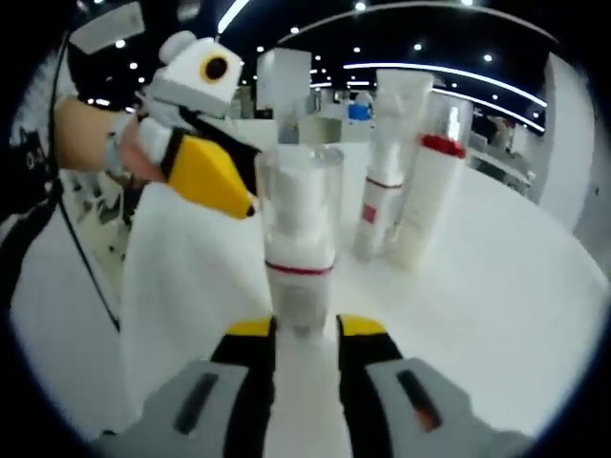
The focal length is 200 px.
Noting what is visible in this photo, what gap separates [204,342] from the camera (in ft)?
0.385

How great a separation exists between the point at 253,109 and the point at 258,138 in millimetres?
3101

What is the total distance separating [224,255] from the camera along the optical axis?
20.0cm

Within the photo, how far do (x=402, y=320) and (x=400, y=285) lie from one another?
0.125ft

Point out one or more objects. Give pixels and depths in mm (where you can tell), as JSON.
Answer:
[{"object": "white table", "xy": [496, 315]}, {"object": "white pump bottle", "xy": [300, 250], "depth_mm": 85}]

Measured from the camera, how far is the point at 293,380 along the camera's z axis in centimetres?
10.0

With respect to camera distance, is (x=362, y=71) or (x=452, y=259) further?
(x=362, y=71)

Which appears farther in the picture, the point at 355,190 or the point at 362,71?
the point at 362,71

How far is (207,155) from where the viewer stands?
0.250 ft

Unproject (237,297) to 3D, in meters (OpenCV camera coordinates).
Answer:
(-0.060, 0.060, 0.156)

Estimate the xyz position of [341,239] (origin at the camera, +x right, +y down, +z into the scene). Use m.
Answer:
(0.039, 0.015, 0.225)

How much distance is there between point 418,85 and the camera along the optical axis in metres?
0.119

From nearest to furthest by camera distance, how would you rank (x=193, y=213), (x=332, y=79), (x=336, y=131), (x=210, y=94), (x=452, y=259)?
1. (x=210, y=94)
2. (x=452, y=259)
3. (x=193, y=213)
4. (x=336, y=131)
5. (x=332, y=79)

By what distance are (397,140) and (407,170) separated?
2.6 centimetres

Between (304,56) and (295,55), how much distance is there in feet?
0.717

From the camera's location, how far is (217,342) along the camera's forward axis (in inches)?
4.69

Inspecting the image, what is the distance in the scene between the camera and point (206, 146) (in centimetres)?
7.9

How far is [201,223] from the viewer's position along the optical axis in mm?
251
